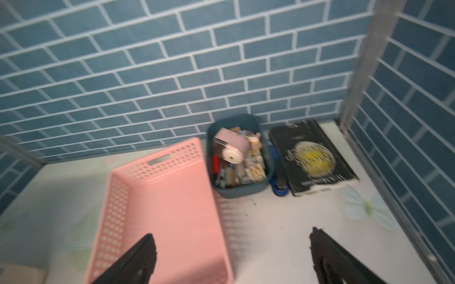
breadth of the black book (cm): 15.3
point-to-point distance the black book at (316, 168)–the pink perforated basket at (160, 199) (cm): 42.9
